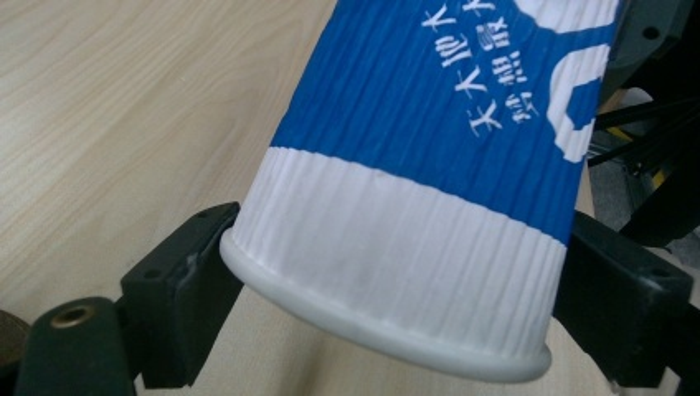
Depth-wise, which is further back, the surface at (170, 88) or the surface at (195, 240)?
=> surface at (170, 88)
Identify whichever of the surface at (142, 348) and the surface at (5, 174) lies farther from the camera.
=> surface at (5, 174)
I want to know how far the surface at (468, 167) is from the surface at (170, 88). (Unit: inches) Just the number.
=> 8.8
